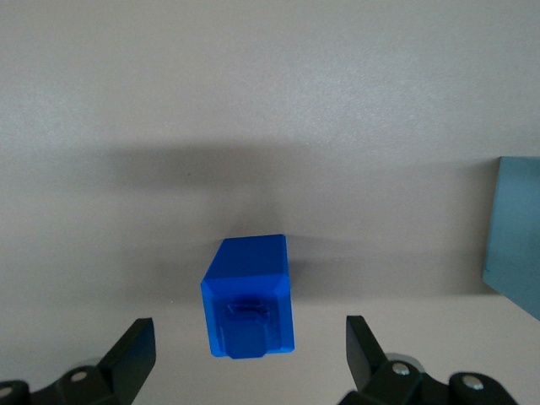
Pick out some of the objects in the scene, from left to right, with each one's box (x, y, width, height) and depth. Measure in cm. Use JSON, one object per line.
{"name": "blue plastic box", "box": [201, 235, 93, 124], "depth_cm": 16.5}
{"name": "teal box", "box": [483, 157, 57, 163], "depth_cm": 20.4}

